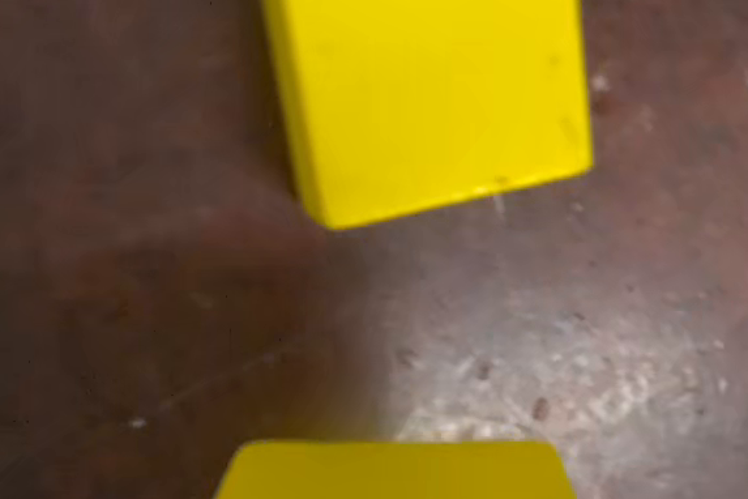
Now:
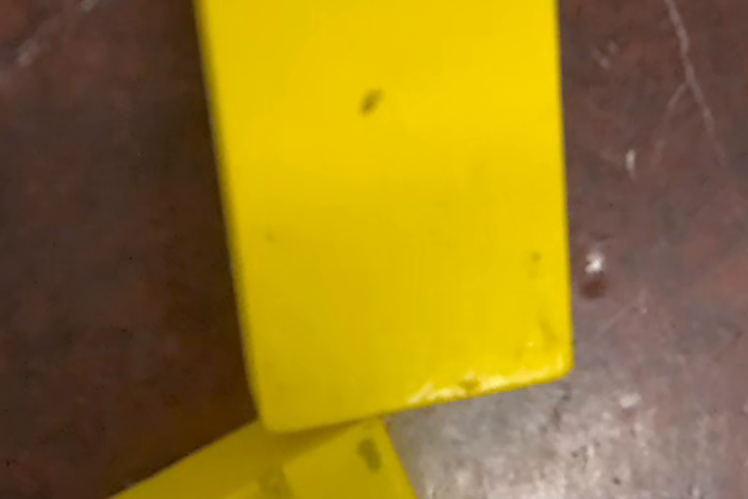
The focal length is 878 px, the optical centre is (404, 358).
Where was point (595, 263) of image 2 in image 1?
[601, 82]
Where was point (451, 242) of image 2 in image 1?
[475, 41]
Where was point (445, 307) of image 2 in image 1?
[473, 102]
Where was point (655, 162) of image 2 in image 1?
out of view
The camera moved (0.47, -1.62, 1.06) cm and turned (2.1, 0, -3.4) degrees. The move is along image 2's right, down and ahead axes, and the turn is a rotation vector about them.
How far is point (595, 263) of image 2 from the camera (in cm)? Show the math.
Same point in image 1: (601, 82)
Lens distortion: small, but non-square pixels can throw off triangulation
Depth ≈ 9.8 cm
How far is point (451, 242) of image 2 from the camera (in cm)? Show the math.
Same point in image 1: (475, 41)
Lens distortion: small, but non-square pixels can throw off triangulation
Depth ≈ 7.8 cm
